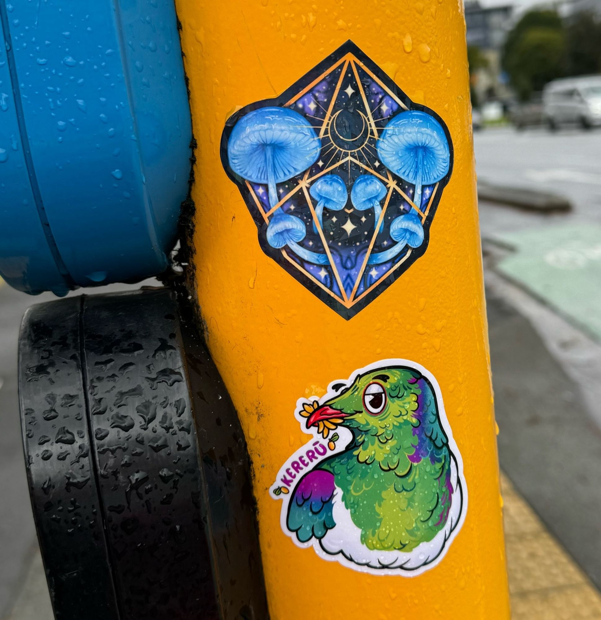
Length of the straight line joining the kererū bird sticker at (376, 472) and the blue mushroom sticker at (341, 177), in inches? About 3.3 in.
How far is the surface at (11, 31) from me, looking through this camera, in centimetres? It's about 24.2 cm away.
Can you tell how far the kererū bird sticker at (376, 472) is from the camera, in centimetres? 27.7 cm or so.
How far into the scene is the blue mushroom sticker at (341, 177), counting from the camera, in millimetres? About 265 mm from the camera.
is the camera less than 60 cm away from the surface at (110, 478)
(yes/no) Yes
